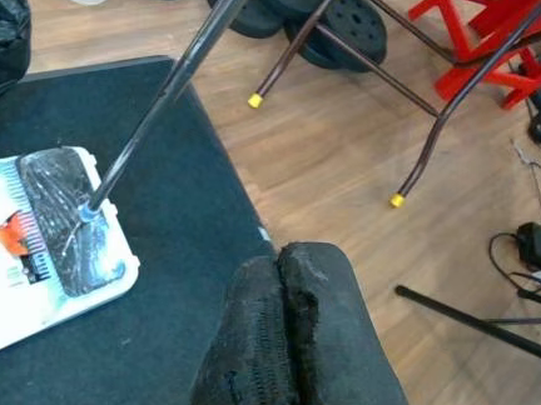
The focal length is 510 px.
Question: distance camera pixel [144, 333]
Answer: Around 0.763 m

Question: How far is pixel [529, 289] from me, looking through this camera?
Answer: Around 1.277 m

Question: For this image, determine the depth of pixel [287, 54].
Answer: Around 1.036 m

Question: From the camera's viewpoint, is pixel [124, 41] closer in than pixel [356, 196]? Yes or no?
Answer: Yes

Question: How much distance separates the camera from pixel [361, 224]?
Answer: Around 1.080 m

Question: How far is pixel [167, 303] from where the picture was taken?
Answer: Around 0.797 m

